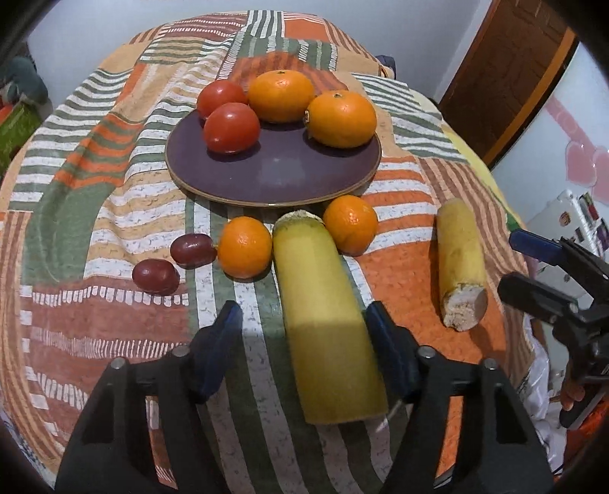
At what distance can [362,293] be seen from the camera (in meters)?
0.132

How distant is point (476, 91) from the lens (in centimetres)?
117.8

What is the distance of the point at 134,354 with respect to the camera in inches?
3.39

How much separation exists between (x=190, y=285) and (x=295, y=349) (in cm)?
7.4

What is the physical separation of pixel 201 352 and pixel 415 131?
327 mm

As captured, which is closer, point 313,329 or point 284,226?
point 313,329

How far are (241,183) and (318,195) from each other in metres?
0.056

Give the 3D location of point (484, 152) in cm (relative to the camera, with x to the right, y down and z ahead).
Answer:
(141.5, -73.4, 133.8)

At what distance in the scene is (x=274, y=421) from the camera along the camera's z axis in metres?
0.082

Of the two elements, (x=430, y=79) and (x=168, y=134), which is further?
(x=430, y=79)

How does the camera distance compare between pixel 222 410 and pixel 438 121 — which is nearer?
pixel 222 410

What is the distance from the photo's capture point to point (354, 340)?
8.7 centimetres

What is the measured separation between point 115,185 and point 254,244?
0.515ft

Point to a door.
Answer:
(506,83)

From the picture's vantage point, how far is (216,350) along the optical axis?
0.077 m

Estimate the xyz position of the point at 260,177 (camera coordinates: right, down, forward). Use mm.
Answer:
(-34, -51, 169)

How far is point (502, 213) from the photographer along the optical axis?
216mm

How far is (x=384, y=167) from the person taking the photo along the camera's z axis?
0.196m

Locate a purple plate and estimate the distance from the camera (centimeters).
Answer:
[273, 171], 17.6 centimeters
